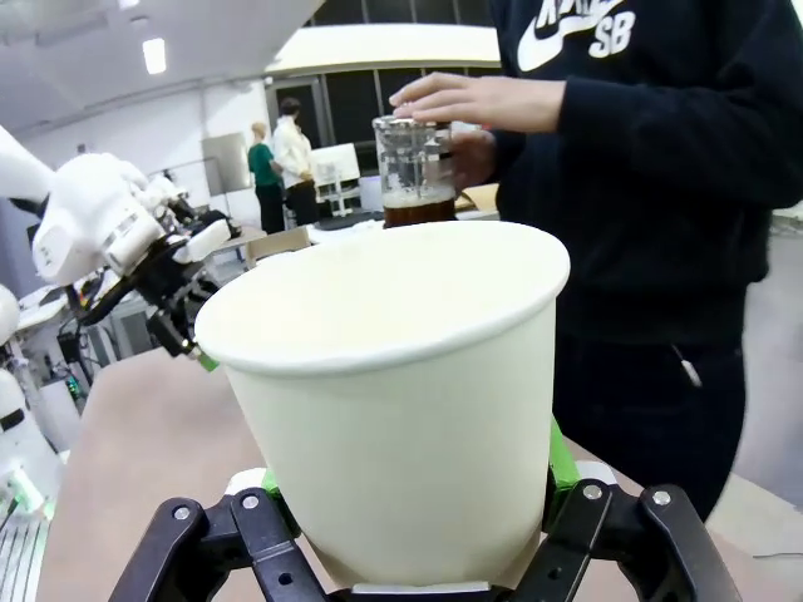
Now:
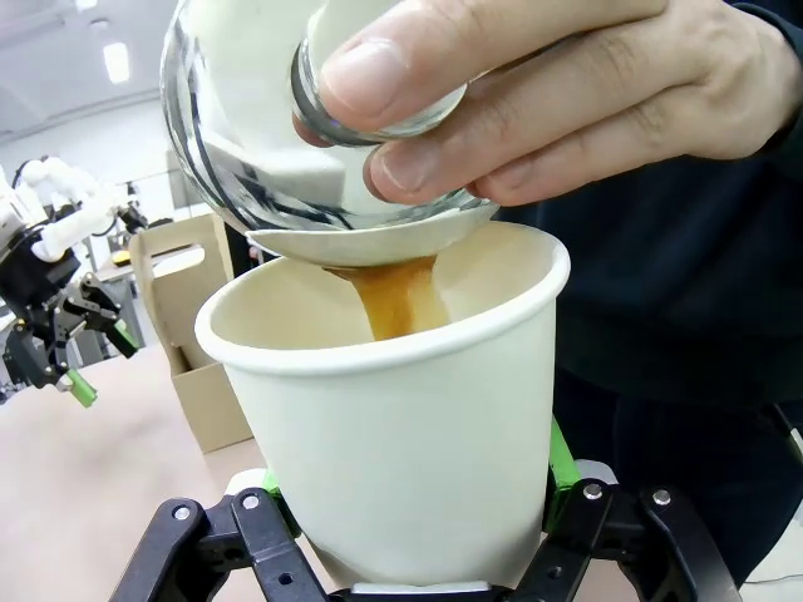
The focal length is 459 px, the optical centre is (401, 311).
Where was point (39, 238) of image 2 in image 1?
[181, 247]
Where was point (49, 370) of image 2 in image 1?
[185, 344]
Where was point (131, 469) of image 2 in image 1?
[235, 418]
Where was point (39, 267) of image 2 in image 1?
[174, 268]
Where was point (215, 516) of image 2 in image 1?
on the gripper
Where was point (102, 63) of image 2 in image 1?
[141, 56]
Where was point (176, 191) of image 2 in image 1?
[212, 179]
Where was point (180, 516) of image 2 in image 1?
on the gripper
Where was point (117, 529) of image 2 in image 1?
[233, 458]
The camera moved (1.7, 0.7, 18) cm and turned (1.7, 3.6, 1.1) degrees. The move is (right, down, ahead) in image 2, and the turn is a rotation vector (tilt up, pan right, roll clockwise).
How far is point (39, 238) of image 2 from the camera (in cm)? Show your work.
In image 1: (181, 247)
Lens distortion: too large to triangulate
Estimated depth: about 30.7 cm
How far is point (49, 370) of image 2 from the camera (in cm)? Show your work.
In image 1: (185, 344)
Lens distortion: too large to triangulate
Estimated depth: about 32.5 cm
